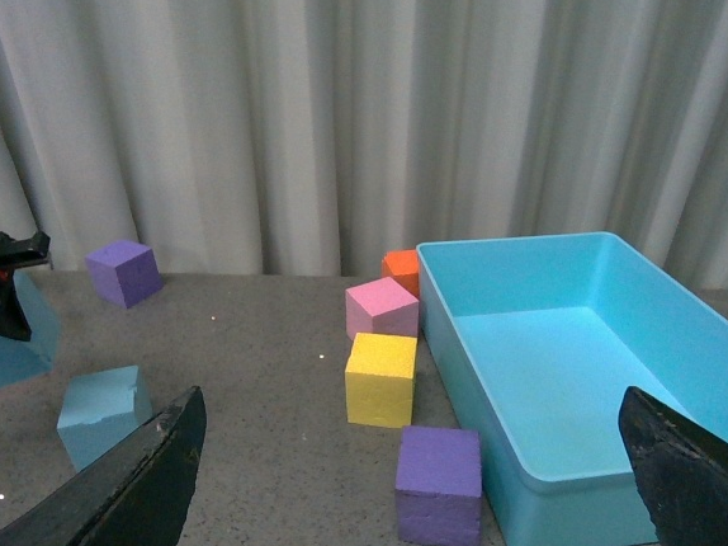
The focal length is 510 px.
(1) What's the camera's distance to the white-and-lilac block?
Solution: I don't see a white-and-lilac block.
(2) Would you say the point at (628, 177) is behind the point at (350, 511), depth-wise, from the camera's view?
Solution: Yep
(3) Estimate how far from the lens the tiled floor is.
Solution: I can't find the tiled floor in this picture.
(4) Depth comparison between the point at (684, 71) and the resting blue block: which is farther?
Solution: The point at (684, 71)
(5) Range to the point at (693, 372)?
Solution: 0.461 m
